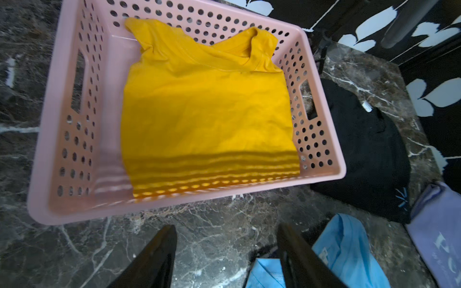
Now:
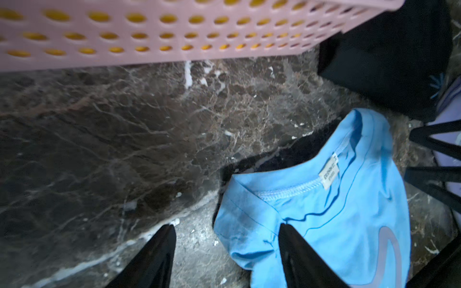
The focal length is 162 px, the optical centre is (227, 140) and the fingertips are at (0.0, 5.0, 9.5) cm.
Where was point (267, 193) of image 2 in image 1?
[278, 274]
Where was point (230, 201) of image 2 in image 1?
[254, 277]
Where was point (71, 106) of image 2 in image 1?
[179, 211]
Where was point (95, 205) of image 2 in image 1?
[181, 270]
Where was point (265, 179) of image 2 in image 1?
[276, 264]
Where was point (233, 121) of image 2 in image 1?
[257, 220]
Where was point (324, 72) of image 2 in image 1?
[315, 186]
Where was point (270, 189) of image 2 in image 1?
[279, 272]
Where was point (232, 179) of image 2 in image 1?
[255, 261]
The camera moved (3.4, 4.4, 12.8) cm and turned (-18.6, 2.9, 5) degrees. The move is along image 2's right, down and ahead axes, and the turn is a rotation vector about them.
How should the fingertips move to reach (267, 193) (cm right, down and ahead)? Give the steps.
In image 1: (278, 274)
Lens distortion: small
With the camera's turn undone = (278, 274) rotated by (18.6, -2.9, -5) degrees = (269, 198)
Parallax in y = 198 - 193 = 5 px, too small to triangulate
Depth ≈ 13.6 cm
Right of the camera ≈ 3.4 cm
Down from the camera ≈ 4.2 cm
From the fingertips = (right, down, depth) - fingertips = (3.4, 4.2, 13.6) - (0.0, 5.0, 9.5) = (3.4, -0.8, 4.1) cm
Between the fingers? no
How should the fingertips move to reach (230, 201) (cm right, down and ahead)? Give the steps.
In image 1: (254, 277)
Lens distortion: small
With the camera's turn undone = (254, 277) rotated by (18.6, -2.9, -5) degrees = (249, 202)
Parallax in x = 249 - 230 = 19 px
Pixels from centre = 249 - 227 = 22 px
Depth = (focal length * move right - pixels from centre * move ahead) / parallax = (162 * 3.4 - 22 * 12.8) / 19 = (550.8 - 281.6) / 19 = 269.2 / 19 = 14.2 cm
Right of the camera ≈ 0.3 cm
Down from the camera ≈ 5.0 cm
From the fingertips = (right, down, depth) - fingertips = (0.3, 5.0, 14.2) - (0.0, 5.0, 9.5) = (0.3, 0.0, 4.7) cm
Between the fingers? no
